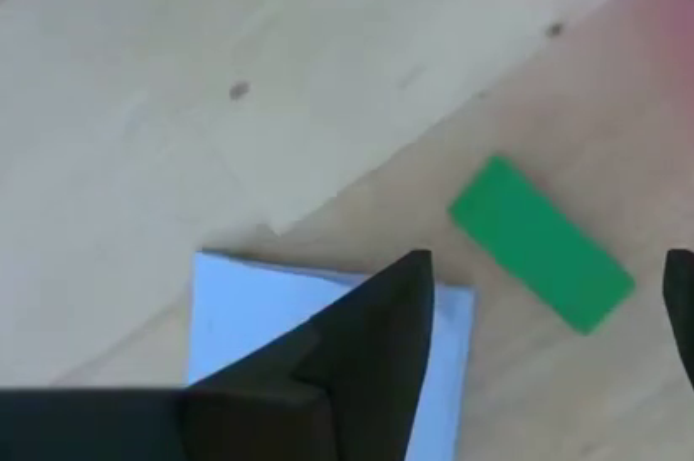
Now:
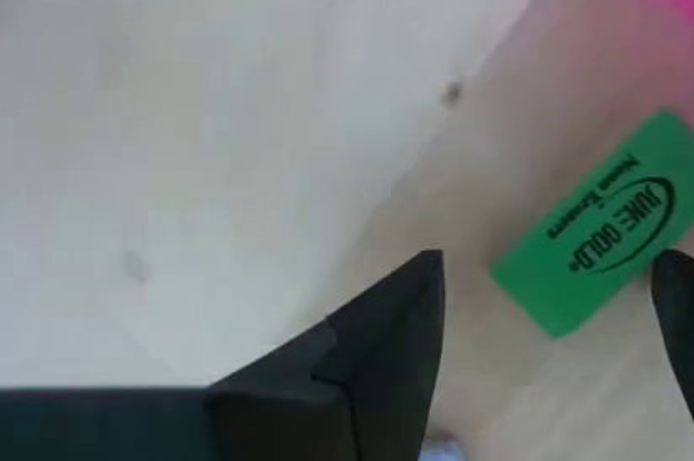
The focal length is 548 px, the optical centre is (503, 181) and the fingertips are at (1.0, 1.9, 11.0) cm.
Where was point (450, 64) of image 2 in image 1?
[557, 8]
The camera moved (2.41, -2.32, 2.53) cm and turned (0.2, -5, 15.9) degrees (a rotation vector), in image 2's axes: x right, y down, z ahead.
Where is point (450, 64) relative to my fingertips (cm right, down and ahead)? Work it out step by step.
Match in image 1: (557, 8)
Lens distortion: small
Corrected for the turn = (557, 8) rotated by (-0.2, 5, -15.9) degrees = (555, -6)
Parallax in x = 555 - 450 = 105 px
Pixels from centre = 555 - 503 = 52 px
Depth = (focal length × move right - pixels from centre × move ahead) / parallax = (548 × 2.41 - 52 × 2.53) / 105 = (1320.68 - 131.56) / 105 = 1189.12 / 105 = 11.3 cm
Right of the camera = (x - centre x) × depth / focal length = (450 - 503) × 11.3 / 548 = -1.1 cm
Down from the camera = (y - centre y) × depth / focal length = (64 - 181) × 11.3 / 548 = -2.4 cm
From the fingertips = (right, down, depth) - fingertips = (-1.1, -2.4, 11.3) - (1.0, 1.9, 11.0) = (-2.1, -4.3, 0.3) cm
Is that point where the fingertips would close? no
